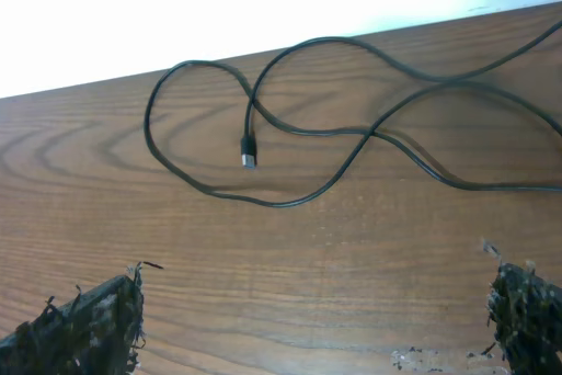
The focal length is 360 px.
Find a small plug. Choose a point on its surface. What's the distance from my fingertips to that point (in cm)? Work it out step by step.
Where the fingertips would meet: pixel (303, 306), depth ≈ 9.5 cm
Small plug: pixel (248, 144), depth ≈ 36.8 cm
Ahead = object depth − fingertip depth = 36.8 − 9.5 = 27.3 cm
Right of the fingertips ≈ -5.8 cm
Down from the fingertips ≈ -6.8 cm
Straight-line distance = √(ahead² + right² + down²) = √(27.3² + (-5.8)² + (-6.8)²) = 28.7 cm
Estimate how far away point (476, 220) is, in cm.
29.0
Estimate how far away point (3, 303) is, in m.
0.419
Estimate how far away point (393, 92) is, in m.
0.345
